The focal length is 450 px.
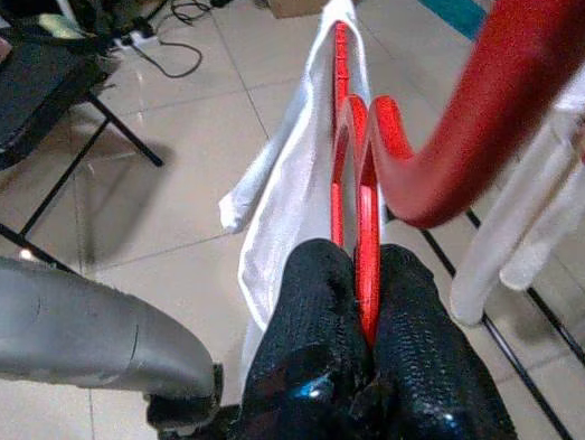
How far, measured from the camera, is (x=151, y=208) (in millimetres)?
1133

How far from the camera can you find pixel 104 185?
119.3 centimetres

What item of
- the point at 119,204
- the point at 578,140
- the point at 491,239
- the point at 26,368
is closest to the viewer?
the point at 26,368

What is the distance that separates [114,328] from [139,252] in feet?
2.22

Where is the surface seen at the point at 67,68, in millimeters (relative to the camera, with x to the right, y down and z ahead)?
(-463, -312, 950)

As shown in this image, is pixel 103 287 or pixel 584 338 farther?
pixel 584 338

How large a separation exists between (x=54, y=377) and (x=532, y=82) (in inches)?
16.02

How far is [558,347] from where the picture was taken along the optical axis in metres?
0.90

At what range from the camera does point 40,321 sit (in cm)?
35.1

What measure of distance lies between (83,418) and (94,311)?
2.029 feet

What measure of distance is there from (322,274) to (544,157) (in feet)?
1.99

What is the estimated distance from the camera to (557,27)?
70 mm

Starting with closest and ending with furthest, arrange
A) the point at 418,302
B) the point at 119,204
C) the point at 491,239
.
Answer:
the point at 418,302, the point at 491,239, the point at 119,204

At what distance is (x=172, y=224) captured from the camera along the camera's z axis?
1.10m

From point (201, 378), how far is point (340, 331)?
51.1 cm

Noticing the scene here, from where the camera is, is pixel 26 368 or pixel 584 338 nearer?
pixel 26 368

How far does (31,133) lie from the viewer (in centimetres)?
84.9

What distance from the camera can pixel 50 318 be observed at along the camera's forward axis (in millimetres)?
358

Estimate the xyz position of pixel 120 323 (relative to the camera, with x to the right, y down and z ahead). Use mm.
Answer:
(-157, 94, 418)

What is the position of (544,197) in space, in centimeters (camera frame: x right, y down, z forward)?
(35.7, -3.2, 62.0)

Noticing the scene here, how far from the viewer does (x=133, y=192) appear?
1.17 m

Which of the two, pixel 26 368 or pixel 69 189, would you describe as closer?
pixel 26 368

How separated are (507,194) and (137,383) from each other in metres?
0.57
